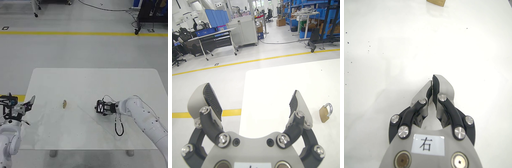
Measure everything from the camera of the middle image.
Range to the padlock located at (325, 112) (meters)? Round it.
The padlock located at (325, 112) sits about 0.23 meters away.
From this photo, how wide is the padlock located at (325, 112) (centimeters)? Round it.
3 centimeters or so.
